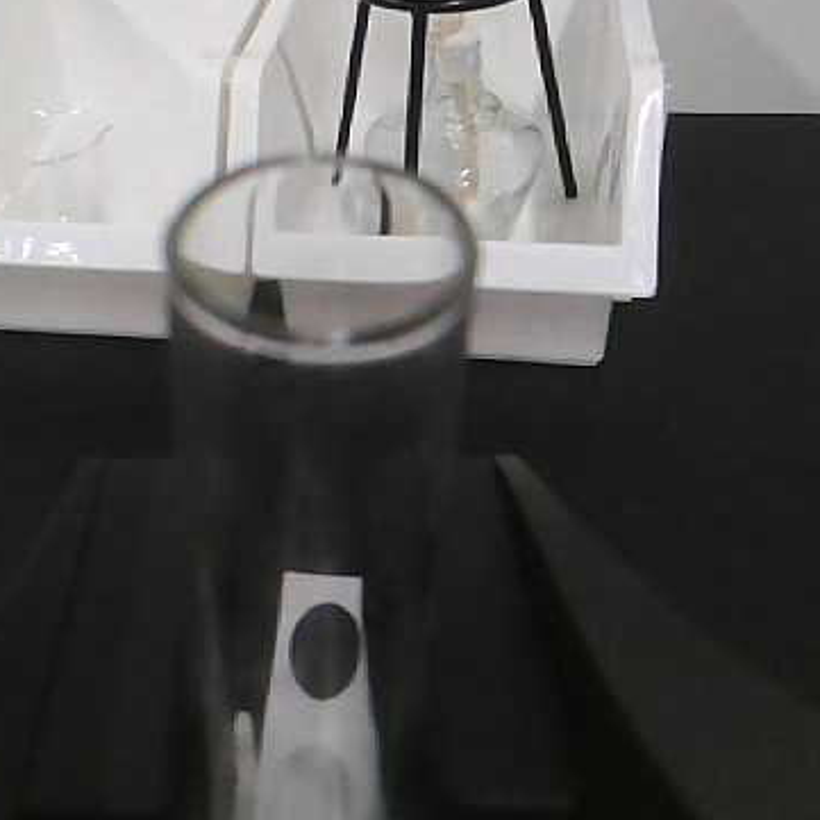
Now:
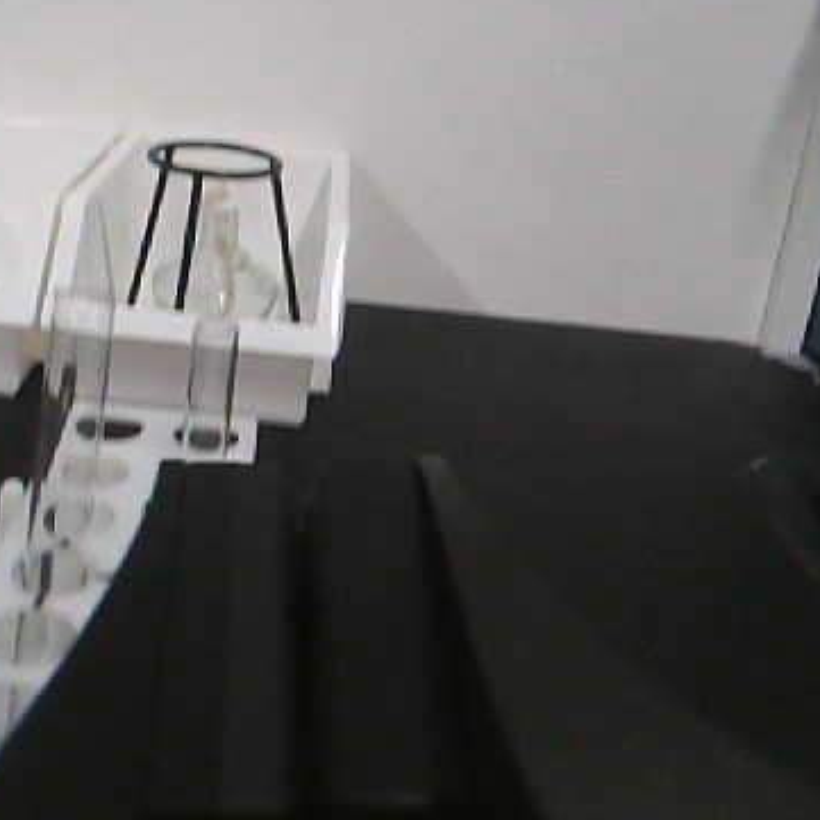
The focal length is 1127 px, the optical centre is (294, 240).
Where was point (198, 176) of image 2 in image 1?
[420, 10]
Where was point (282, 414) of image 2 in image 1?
[569, 355]
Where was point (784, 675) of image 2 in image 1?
out of view
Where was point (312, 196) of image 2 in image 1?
out of view
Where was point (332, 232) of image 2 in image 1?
[637, 87]
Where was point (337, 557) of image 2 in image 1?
on the gripper
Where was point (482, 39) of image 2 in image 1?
out of view
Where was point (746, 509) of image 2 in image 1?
out of view
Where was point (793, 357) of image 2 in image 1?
out of view
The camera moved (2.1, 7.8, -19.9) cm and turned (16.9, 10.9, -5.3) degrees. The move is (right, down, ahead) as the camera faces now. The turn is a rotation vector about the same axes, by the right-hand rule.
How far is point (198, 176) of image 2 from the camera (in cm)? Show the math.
Match in image 1: (420, 10)
Lens distortion: small
Without the rotation = (420, 10) rotated by (-16.9, -10.9, 5.3) degrees = (208, 349)
Shift in y = 349 − 176 = 173 px
Pixels from centre = 349 − 240 = 109 px
Depth = (focal length × move down − pixels from centre × move ahead) / shift = (1127 × 7.8 − 109 × (-19.9)) / 173 = (8790.6 − (-2169.1)) / 173 = 10959.7 / 173 = 63.4 cm
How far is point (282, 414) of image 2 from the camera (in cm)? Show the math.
Match in image 1: (569, 355)
Lens distortion: small
Without the rotation = (569, 355) rotated by (-16.9, -10.9, 5.3) degrees = (333, 721)
Shift in y = 721 − 414 = 307 px
Pixels from centre = 721 − 240 = 481 px
Depth = (focal length × move down − pixels from centre × move ahead) / shift = (1127 × 7.8 − 481 × (-19.9)) / 307 = (8790.6 − (-9571.9)) / 307 = 18362.5 / 307 = 59.8 cm
